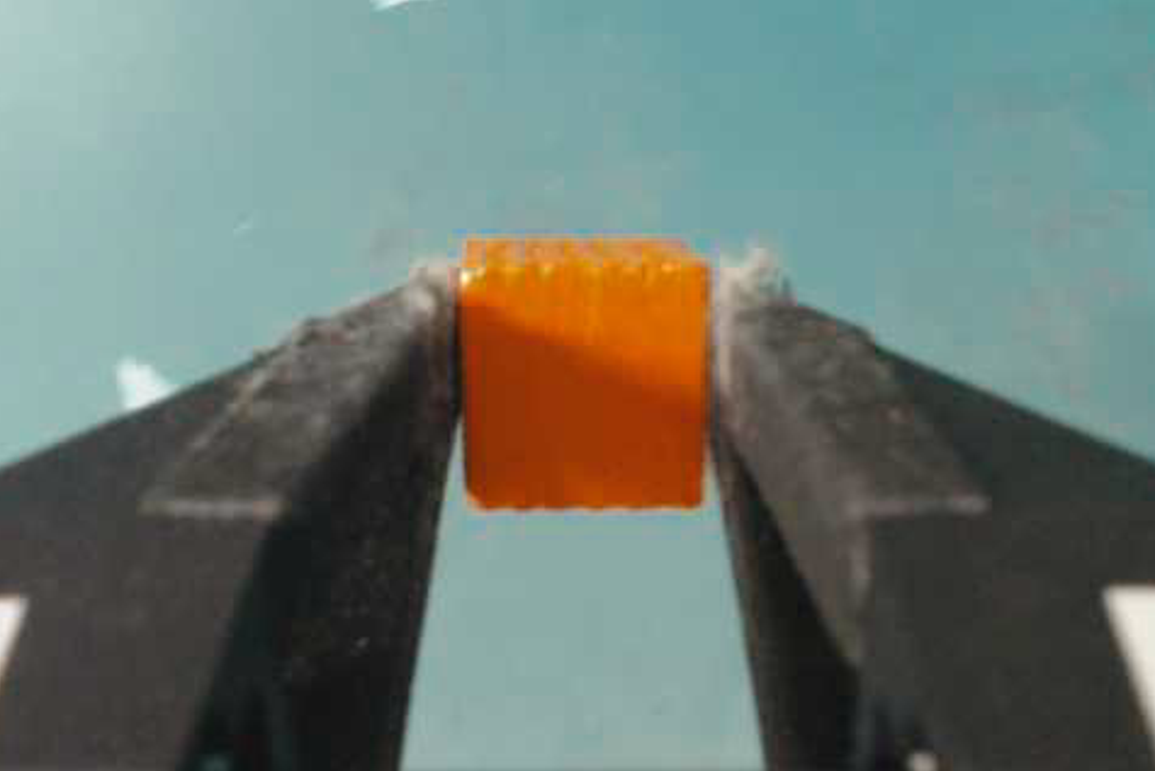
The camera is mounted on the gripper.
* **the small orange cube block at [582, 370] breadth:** 22 millimeters
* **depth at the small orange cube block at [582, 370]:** 140 millimeters
